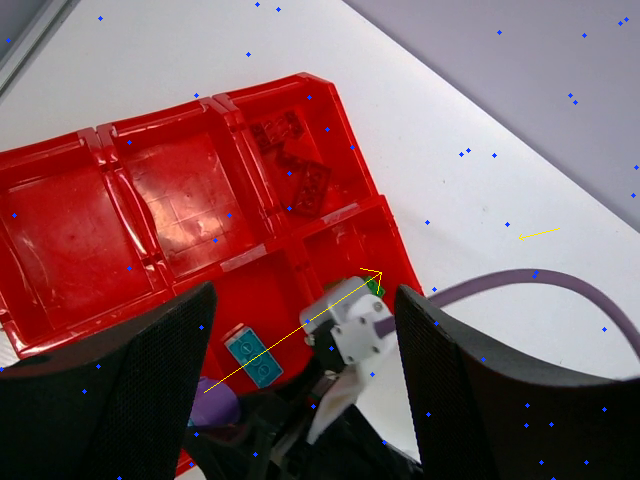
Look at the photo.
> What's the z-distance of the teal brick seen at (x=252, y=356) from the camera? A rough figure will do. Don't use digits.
four hundred twenty millimetres
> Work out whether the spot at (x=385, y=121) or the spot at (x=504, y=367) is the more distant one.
the spot at (x=385, y=121)
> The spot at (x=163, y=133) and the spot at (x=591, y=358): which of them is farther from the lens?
the spot at (x=591, y=358)
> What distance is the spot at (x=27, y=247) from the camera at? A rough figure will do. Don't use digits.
three hundred seventy-three millimetres
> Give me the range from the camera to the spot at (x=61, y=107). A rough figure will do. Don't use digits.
four hundred one millimetres
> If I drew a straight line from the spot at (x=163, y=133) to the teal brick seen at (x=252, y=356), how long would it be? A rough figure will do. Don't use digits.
two hundred fifty-five millimetres
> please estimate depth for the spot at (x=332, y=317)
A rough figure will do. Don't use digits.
one hundred eighty-seven millimetres
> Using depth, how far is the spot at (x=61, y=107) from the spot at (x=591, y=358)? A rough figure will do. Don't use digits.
eight hundred twenty-three millimetres
